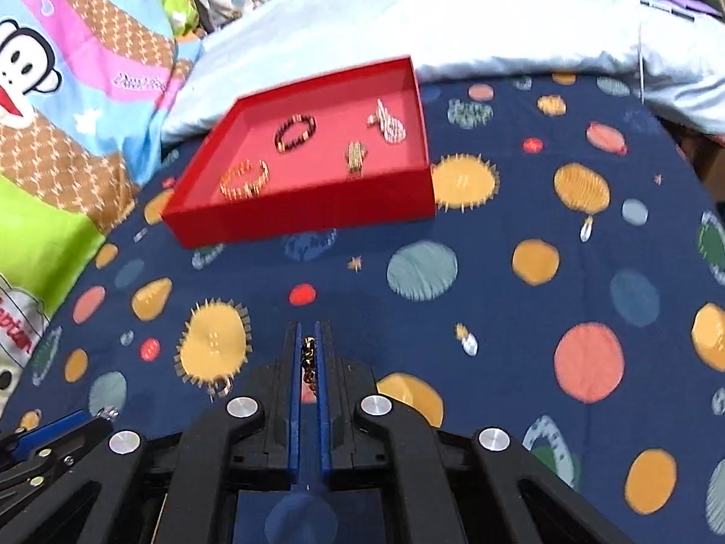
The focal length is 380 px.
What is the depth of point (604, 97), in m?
0.318
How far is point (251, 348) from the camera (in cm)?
25.6
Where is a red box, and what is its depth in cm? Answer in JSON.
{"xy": [312, 194], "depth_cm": 28.4}
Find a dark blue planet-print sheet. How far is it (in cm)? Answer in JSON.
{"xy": [573, 301], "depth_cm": 19.3}
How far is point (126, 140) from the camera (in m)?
0.518
